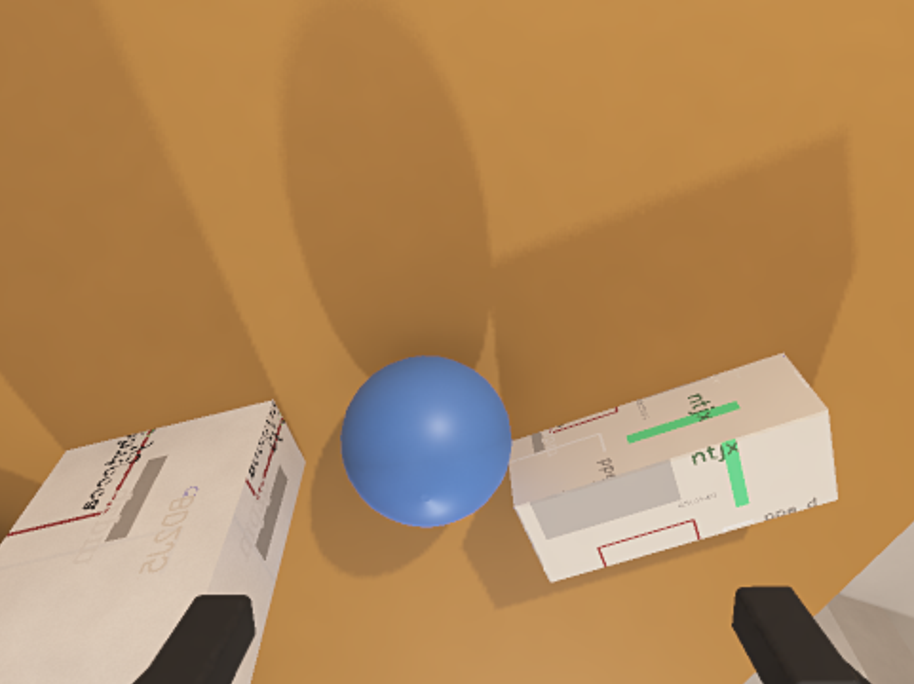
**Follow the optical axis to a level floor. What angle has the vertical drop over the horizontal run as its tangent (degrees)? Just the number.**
61

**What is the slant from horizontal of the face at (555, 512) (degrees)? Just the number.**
0

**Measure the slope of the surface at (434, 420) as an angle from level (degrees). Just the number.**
50

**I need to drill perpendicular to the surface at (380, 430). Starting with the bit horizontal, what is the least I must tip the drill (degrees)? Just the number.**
39

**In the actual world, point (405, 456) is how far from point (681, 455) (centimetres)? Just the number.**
9

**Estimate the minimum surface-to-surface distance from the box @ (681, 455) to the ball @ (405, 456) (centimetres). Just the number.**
1

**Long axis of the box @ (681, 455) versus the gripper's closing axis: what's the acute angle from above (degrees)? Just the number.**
19

